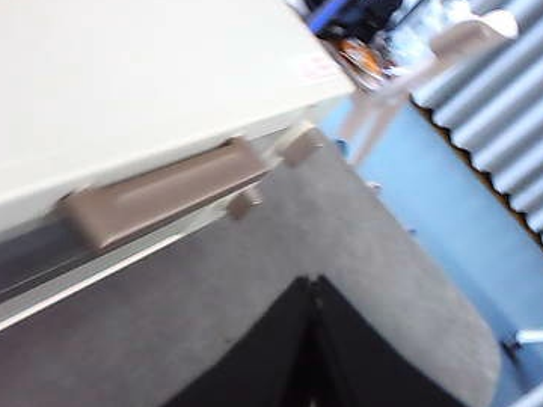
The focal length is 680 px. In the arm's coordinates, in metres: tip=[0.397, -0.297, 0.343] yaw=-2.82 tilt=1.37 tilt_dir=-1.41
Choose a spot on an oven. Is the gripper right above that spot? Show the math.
Oven: at (11, 56)
Where the gripper would land: below the image
Error right in the image ≈ -0.078 m
Error up in the image ≈ 0.175 m
Image right, in the arm's axes = (cos(yaw), sin(yaw)) = (cos(-2.82), sin(-2.82)) = (-0.949, -0.316)
Image up, in the arm's axes = (-sin(yaw), cos(yaw)) = (0.316, -0.949)
Move = error right × image right + error up × image up = -0.078 × (-0.949, -0.316) + 0.175 × (0.316, -0.949) = (0.129, -0.141) m
Goal = tip + move = (0.397, -0.297) + (0.129, -0.141) = (0.526, -0.438) m
Length of the move = √(0.129² + (-0.141)²) = 0.191 m
Lined up (within 0.02 m)? 0.191 ≥ 0.02, so no
